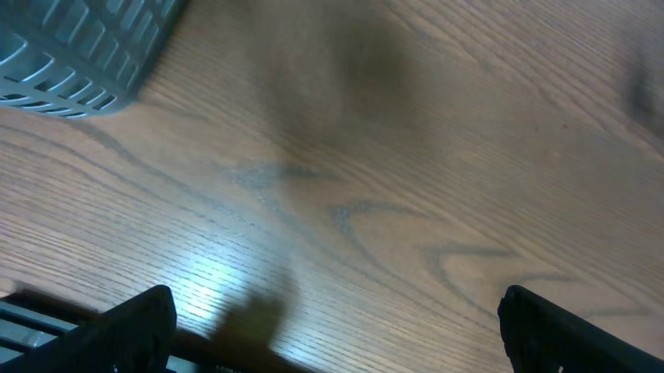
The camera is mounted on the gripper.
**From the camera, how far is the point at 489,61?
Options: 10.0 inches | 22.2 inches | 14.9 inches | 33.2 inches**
14.9 inches

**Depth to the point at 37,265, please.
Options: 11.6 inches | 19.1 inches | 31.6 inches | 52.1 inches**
11.6 inches

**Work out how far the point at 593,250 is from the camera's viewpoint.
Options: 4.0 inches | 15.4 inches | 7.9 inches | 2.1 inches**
15.4 inches

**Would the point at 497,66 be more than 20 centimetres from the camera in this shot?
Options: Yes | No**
Yes

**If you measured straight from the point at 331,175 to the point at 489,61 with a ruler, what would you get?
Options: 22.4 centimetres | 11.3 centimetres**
22.4 centimetres

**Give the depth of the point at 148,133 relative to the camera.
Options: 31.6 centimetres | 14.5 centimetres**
31.6 centimetres

